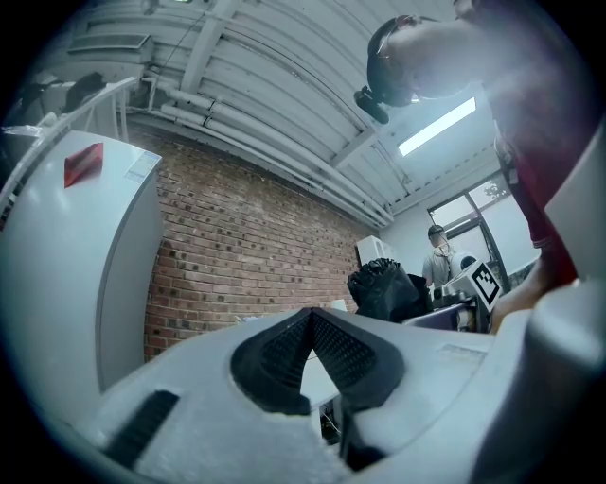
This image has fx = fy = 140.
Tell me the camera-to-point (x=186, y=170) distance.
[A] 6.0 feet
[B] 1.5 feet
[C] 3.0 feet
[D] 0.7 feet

[C] 3.0 feet

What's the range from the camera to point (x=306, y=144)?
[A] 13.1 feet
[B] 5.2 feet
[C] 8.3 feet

[B] 5.2 feet

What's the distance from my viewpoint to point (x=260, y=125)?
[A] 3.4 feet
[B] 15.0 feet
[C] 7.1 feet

[A] 3.4 feet

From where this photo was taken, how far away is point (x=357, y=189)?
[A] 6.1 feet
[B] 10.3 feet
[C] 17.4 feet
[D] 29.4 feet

[A] 6.1 feet

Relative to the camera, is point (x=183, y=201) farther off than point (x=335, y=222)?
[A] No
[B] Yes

[A] No

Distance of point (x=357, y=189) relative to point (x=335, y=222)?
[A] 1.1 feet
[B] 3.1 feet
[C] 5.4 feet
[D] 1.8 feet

[D] 1.8 feet

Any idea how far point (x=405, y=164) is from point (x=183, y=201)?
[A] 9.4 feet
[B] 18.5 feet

[A] 9.4 feet

